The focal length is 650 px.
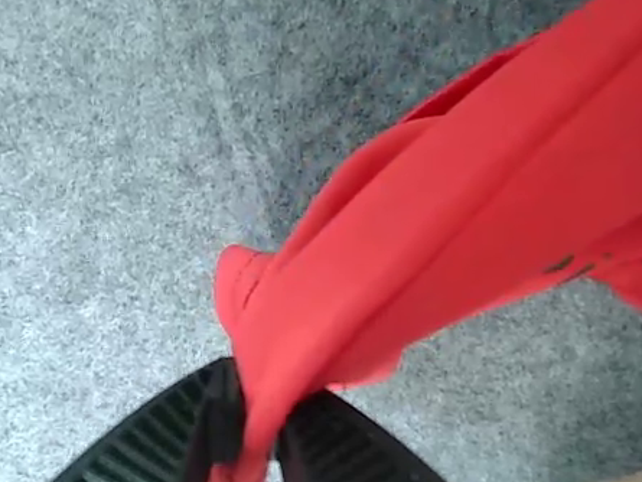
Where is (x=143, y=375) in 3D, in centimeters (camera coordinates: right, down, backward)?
(-6.0, 4.6, -21.6)

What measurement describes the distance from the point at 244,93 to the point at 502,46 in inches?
2.89

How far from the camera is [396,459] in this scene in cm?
10.1

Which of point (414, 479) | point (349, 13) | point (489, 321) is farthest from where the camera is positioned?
point (489, 321)

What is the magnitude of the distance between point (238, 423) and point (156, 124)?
105 mm

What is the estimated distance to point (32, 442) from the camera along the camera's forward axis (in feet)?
0.739

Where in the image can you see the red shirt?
[517, 207]

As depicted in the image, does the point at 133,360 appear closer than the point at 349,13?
No

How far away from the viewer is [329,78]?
189 millimetres

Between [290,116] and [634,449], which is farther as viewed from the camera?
[634,449]

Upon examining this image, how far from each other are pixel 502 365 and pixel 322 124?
3.79 inches

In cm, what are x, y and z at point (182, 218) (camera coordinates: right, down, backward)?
(-4.3, -0.7, -20.1)

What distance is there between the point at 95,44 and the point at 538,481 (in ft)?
0.648

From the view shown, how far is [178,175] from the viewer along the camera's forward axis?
0.197 metres

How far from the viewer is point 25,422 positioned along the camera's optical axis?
223 millimetres

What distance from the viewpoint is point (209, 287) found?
0.207 meters

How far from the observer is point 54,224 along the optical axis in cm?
20.2

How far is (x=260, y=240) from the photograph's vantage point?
0.665 ft
